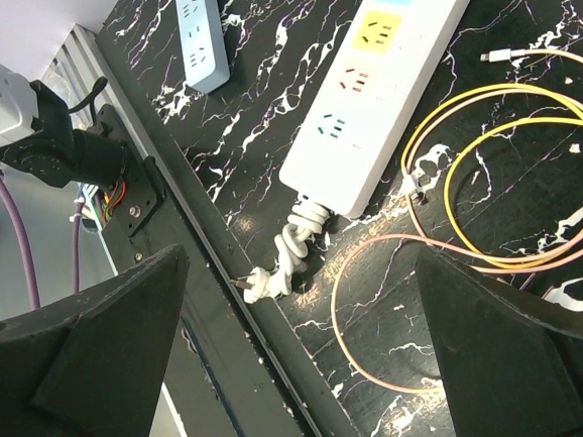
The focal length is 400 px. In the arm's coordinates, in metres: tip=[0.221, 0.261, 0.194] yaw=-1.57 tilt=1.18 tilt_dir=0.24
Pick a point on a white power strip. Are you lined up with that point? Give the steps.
White power strip: pixel (415, 4)
Where the gripper would land if lowered straight down: (424, 274)
Error right in the image ≈ 0.019 m (measured parallel to the ground, though from here the point appears left of the landing spot)
Error up in the image ≈ 0.205 m
Image right, in the arm's axes = (cos(yaw), sin(yaw)) = (cos(-1.57), sin(-1.57)) = (0.001, -1.000)
Image up, in the arm's axes = (-sin(yaw), cos(yaw)) = (1.000, 0.001)
Move = error right × image right + error up × image up = 0.019 × (0.001, -1.000) + 0.205 × (1.000, 0.001) = (0.205, -0.019) m
Target = tip + move = (0.221, 0.261) + (0.205, -0.019) = (0.426, 0.242) m
Length of the move = √(0.205² + (-0.019)²) = 0.206 m
Lined up (within 0.02 m)? 0.206 ≥ 0.02, so no
